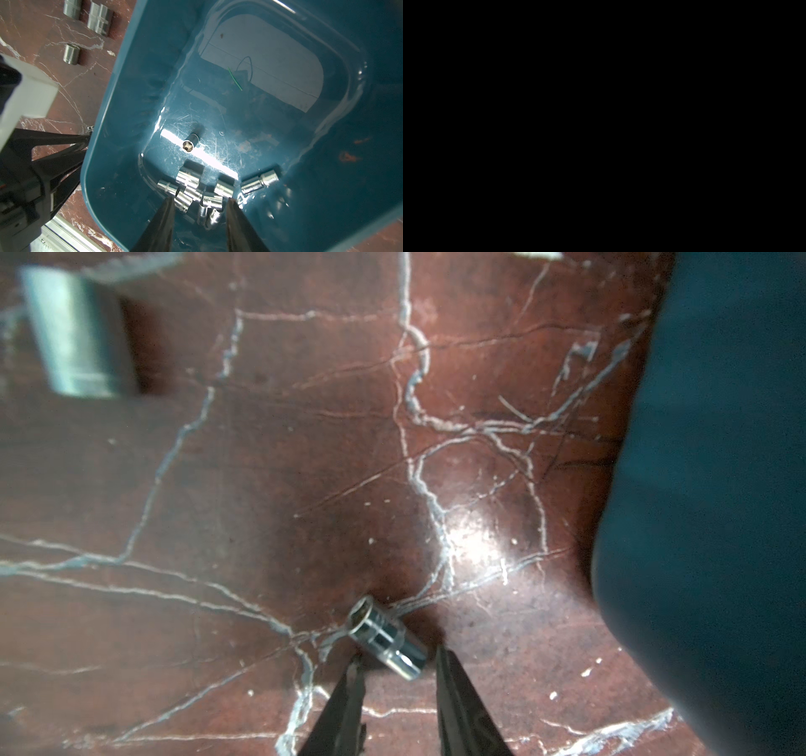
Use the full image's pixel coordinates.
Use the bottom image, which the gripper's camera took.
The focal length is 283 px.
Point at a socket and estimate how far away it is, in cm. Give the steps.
Location: (385, 641)
Opposite edges: (352, 608), (422, 671)
Size in pixels = sqrt((422 - 352)^2 + (671 - 608)^2) = 94 px
Physical size: about 3.1 cm
Depth = focal length * physical size / size in pixels = 283 * 3.1 / 94 = 9.3 cm
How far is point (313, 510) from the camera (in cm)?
7.7
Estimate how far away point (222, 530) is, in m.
0.077
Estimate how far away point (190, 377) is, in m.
0.065
